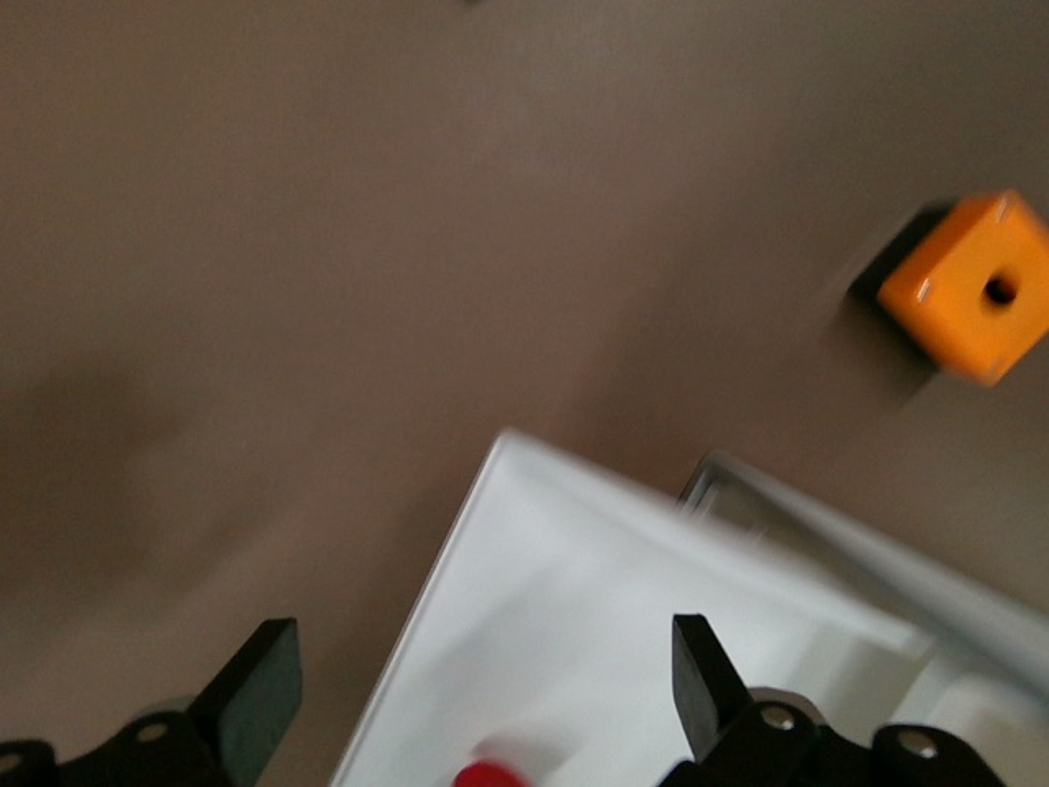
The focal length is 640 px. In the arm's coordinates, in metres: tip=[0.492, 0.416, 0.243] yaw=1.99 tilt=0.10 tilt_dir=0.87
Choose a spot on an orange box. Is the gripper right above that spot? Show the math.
Orange box: at (967, 294)
Where the gripper would land: (489, 408)
Gap right in the picture ≈ 0.269 m
Gap up in the picture ≈ 0.072 m
Picture right, in the arm's axes = (cos(yaw), sin(yaw)) = (cos(1.99), sin(1.99)) = (-0.407, 0.913)
Picture up, in the arm's axes = (-sin(yaw), cos(yaw)) = (-0.913, -0.407)
Move = gap right × picture right + gap up × picture up = 0.269 × (-0.407, 0.913) + 0.072 × (-0.913, -0.407) = (-0.175, 0.216) m
Target = tip + move = (0.492, 0.416) + (-0.175, 0.216) = (0.317, 0.632) m
Length of the move = √((-0.175)² + 0.216²) = 0.278 m
Lined up (within 0.02 m)? 0.278 ≥ 0.02, so no
